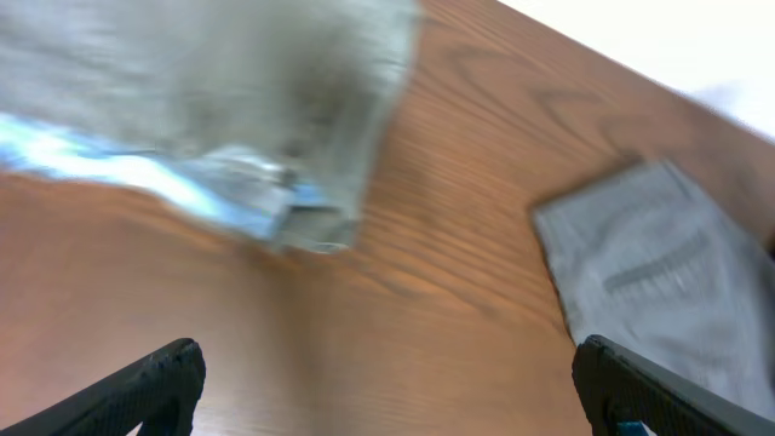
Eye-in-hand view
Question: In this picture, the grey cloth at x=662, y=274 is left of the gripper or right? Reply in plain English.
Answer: Right!

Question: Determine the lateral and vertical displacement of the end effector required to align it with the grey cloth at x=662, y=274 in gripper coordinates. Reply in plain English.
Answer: You'd move 27.3 cm right and 15.1 cm down.

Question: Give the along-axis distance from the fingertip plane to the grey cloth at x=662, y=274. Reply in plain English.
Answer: The grey cloth at x=662, y=274: 25.8 cm.

